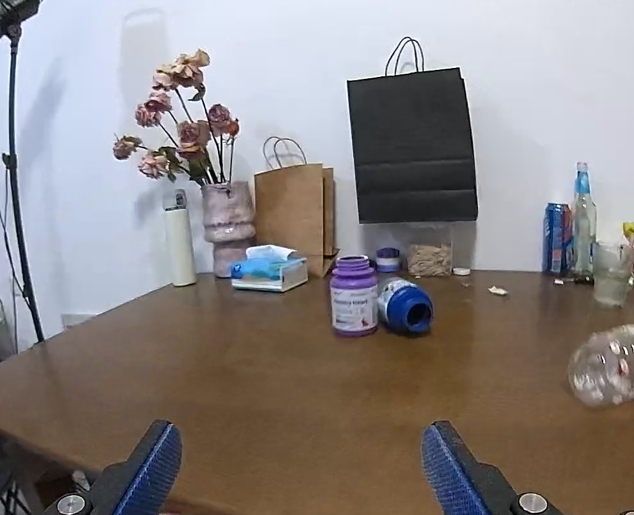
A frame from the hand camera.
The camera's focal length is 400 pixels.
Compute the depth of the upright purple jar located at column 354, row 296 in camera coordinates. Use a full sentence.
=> The estimated depth of the upright purple jar located at column 354, row 296 from the camera is 50.0 cm.
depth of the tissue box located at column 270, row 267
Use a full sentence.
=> From the lens, the tissue box located at column 270, row 267 is about 77.3 cm away.
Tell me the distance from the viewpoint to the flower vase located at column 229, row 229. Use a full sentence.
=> From the viewpoint of this photo, the flower vase located at column 229, row 229 is 93.7 cm away.
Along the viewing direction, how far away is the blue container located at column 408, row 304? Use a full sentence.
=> The distance from the camera to the blue container located at column 408, row 304 comes out to 47.5 cm.
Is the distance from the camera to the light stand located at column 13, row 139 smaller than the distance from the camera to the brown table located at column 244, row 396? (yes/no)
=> No
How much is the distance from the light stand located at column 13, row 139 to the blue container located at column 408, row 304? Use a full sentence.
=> The Euclidean distance from the light stand located at column 13, row 139 to the blue container located at column 408, row 304 measures 112.7 cm.
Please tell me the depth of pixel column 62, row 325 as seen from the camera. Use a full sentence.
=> Pixel column 62, row 325 lies at roughly 136.6 cm from the camera.
